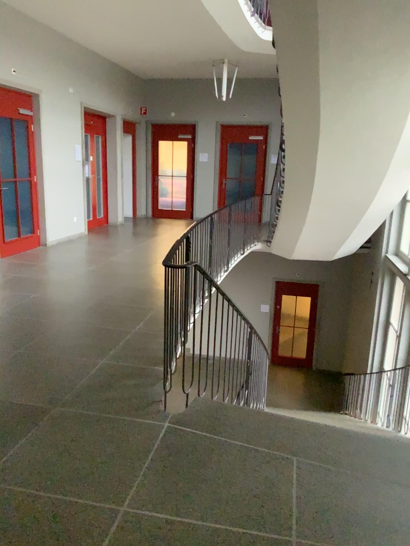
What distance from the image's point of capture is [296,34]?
3506mm

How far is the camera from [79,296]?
190 inches

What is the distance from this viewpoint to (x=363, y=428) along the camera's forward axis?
263cm

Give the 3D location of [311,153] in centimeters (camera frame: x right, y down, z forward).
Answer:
(110, -116, 464)

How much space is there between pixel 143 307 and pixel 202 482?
2584 millimetres

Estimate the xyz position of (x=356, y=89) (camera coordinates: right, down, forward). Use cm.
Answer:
(130, -151, 387)

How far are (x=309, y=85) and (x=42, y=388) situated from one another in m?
3.23

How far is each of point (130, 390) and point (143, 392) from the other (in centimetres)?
9

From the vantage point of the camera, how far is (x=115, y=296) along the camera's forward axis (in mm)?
4883

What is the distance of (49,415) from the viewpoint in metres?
2.61

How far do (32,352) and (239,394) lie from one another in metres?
1.76

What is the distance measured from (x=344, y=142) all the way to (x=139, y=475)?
12.2 ft

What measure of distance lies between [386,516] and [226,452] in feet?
2.58

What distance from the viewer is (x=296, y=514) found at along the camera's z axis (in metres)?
1.94

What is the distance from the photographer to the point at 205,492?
6.72 feet

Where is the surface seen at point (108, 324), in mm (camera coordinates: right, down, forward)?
(-856, 515, 4078)

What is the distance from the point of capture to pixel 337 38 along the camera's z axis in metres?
3.41

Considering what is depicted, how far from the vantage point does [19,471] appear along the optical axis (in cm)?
213
